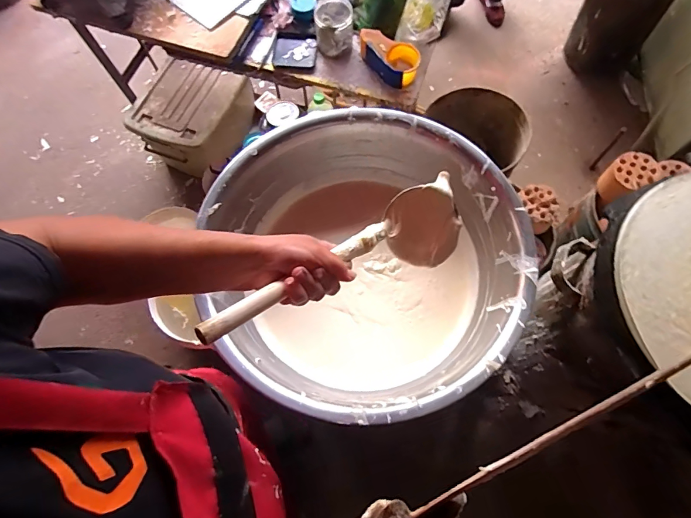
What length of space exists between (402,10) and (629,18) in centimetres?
127.8

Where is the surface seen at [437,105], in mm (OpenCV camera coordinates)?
(275, -461, 1208)

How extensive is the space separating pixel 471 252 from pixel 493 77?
4.056 ft

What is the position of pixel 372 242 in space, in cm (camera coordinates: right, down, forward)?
(3.2, -2.0, 48.6)

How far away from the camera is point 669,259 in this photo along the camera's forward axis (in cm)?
56.5

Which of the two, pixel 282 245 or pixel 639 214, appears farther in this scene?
pixel 639 214

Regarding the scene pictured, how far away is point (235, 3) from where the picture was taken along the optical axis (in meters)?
1.013

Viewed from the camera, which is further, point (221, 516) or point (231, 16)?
point (231, 16)

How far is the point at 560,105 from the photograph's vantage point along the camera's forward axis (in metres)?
1.756

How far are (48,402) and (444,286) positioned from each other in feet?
2.243

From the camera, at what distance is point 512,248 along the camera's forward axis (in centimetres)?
70.3

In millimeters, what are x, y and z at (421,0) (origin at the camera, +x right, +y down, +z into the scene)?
(179, -610, 954)

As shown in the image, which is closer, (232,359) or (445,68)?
(232,359)

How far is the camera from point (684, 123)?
1.442m

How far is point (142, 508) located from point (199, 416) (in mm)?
79

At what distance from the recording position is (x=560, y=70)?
5.956 ft

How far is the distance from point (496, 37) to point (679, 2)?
69.9cm

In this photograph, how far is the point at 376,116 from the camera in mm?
793

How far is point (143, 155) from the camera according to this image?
1647mm

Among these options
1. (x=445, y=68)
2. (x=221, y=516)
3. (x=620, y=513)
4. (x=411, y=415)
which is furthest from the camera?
(x=445, y=68)

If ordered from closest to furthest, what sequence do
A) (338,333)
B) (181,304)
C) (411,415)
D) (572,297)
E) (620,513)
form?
(411,415) → (572,297) → (338,333) → (181,304) → (620,513)

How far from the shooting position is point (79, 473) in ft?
0.759

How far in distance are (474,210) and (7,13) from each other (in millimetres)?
2519
